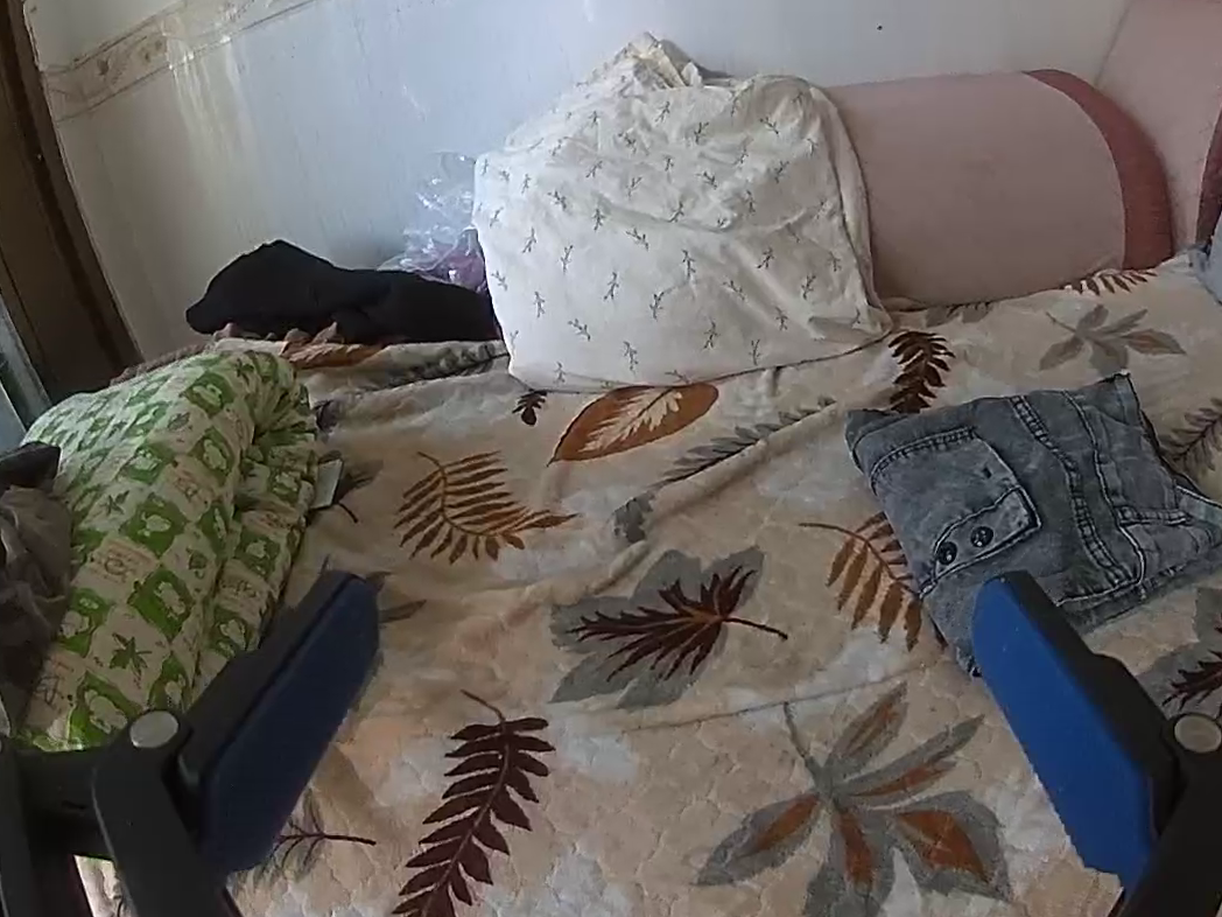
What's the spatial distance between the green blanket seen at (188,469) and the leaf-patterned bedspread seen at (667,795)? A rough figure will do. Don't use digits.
fifteen inches
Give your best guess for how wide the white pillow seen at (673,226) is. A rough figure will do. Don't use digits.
sixteen inches
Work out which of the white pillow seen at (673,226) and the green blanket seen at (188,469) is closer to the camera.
the green blanket
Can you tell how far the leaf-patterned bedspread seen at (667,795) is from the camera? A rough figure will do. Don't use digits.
thirteen inches
